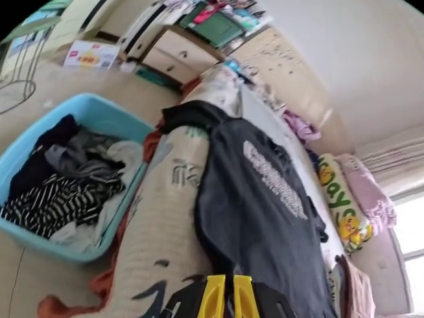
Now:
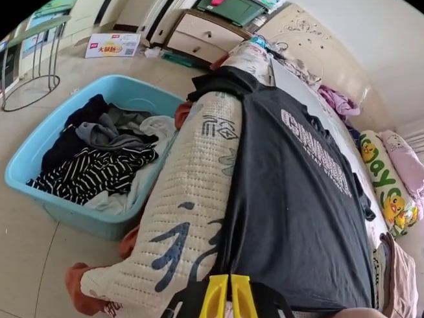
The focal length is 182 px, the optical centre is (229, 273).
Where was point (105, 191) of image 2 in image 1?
[72, 222]
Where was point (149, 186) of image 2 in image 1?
[118, 221]
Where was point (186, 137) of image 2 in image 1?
[157, 183]
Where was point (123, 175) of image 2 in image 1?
[91, 206]
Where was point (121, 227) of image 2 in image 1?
[91, 263]
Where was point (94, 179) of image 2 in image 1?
[62, 208]
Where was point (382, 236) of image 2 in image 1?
[337, 257]
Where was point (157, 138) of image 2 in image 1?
[124, 165]
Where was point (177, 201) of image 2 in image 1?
[152, 257]
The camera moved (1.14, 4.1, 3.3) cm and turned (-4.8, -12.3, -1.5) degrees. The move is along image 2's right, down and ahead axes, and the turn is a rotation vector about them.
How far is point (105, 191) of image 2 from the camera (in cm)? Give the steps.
Match in image 1: (72, 222)
Lens distortion: too large to triangulate
Depth ≈ 37.5 cm
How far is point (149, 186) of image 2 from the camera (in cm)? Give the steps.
Match in image 1: (118, 221)
Lens distortion: too large to triangulate
Depth ≈ 35.6 cm
